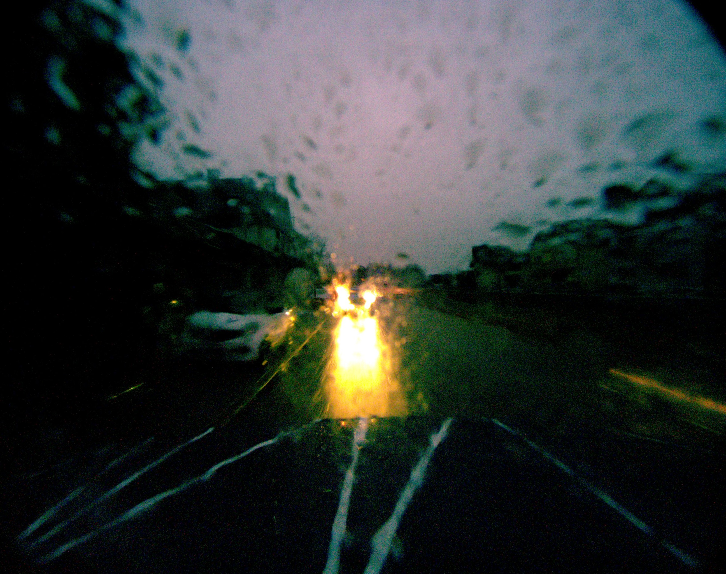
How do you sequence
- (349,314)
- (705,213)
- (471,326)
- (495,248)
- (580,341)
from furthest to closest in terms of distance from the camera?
(495,248) > (705,213) > (349,314) > (471,326) > (580,341)

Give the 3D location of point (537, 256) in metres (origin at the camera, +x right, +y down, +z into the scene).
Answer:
(25.57, -4.98, 37.70)

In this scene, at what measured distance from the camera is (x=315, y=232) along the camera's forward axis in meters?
17.9

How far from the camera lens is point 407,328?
413 inches

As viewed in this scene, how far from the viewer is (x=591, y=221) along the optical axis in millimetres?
34644

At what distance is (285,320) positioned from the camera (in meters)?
6.47

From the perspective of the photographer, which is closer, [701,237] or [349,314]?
[349,314]

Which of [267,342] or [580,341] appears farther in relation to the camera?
[580,341]

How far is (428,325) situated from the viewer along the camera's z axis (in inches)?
427

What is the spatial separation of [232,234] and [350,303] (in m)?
9.09

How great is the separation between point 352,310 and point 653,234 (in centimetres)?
2686

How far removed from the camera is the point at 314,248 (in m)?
17.3

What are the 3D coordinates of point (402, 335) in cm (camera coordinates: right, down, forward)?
(135, 161, 910)

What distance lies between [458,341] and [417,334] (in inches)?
65.1

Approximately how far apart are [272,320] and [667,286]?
30.6 metres

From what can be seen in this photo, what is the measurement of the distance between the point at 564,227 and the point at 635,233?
10132 mm

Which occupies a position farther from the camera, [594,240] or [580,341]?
[594,240]

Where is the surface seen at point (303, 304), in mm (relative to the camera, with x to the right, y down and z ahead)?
(-5533, 1332, 23276)

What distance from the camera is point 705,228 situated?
60.2 ft

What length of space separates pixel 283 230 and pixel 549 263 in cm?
3514

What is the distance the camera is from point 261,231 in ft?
54.0

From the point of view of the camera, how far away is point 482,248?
6315 centimetres

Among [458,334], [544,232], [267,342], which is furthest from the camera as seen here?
[544,232]
